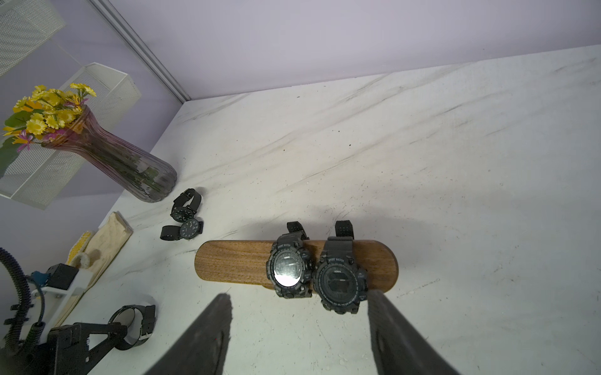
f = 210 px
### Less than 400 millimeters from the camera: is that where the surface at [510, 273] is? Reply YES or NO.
YES

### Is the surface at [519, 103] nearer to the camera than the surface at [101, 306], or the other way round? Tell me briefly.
The surface at [519, 103] is nearer.

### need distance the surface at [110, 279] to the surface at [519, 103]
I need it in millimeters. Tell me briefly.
Around 818 millimeters, point to point.

